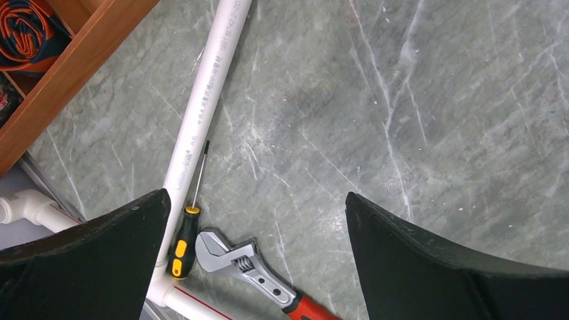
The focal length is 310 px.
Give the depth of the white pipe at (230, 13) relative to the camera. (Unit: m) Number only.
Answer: 0.251
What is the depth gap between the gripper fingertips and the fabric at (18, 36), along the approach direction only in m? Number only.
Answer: 0.183
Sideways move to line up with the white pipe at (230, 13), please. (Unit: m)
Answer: left 0.027
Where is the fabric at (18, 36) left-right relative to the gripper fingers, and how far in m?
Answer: left 0.225
